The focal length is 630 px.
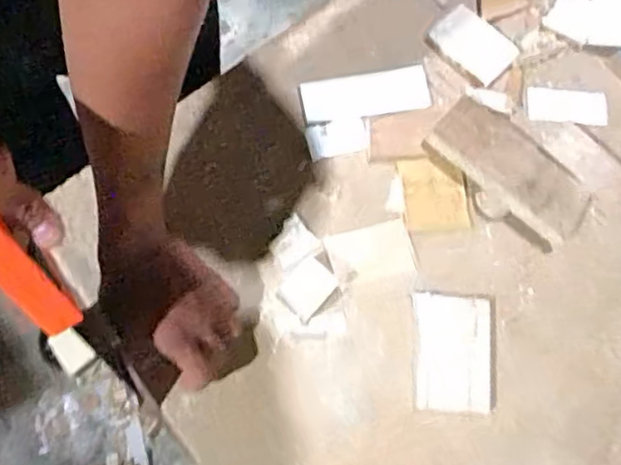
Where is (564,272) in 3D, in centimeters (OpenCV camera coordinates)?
(23.0, 3.6, 59.3)

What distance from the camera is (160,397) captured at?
54.9cm

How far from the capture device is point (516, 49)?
644mm

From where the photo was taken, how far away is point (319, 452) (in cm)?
53.5

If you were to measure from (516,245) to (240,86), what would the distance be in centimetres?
30.2

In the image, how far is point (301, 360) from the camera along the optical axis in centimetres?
55.7

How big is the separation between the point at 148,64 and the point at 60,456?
108.4 centimetres

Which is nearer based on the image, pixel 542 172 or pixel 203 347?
pixel 203 347

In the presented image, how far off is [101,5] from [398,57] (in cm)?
38.1

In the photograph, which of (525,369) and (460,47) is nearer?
(525,369)

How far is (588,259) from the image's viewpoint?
1.945ft

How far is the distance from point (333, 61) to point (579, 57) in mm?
243

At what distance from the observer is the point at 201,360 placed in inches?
19.60

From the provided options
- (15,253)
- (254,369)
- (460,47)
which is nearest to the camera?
(15,253)

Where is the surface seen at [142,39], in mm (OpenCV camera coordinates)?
(-92, -106, 341)

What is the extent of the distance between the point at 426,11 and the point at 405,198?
206mm

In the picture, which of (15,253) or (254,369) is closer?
(15,253)

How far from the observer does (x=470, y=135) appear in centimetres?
58.6

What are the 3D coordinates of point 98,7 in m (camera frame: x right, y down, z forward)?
(-0.111, -0.118, 0.324)

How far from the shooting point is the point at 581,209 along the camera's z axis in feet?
1.954

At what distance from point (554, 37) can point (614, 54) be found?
5.9 cm

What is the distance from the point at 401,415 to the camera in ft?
1.793

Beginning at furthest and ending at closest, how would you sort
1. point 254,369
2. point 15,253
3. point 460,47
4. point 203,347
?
1. point 460,47
2. point 254,369
3. point 203,347
4. point 15,253
